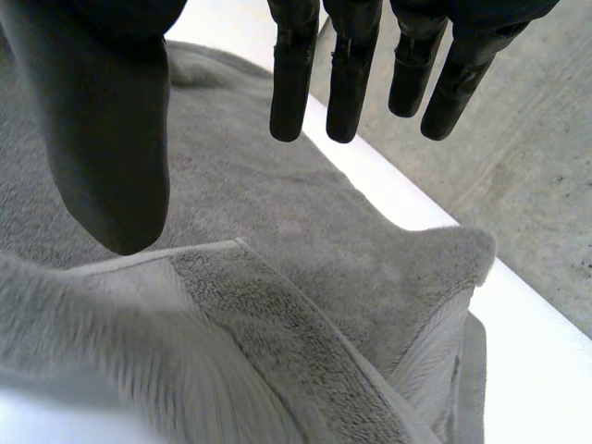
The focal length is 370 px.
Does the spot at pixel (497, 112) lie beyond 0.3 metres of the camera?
Yes
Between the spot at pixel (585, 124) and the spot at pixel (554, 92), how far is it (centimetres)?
7.0 centimetres
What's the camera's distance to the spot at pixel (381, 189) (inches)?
22.3 inches
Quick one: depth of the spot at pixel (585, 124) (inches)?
21.1 inches
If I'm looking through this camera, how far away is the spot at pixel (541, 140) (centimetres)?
57.5 centimetres
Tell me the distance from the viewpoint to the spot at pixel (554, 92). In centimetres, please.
56.7 centimetres
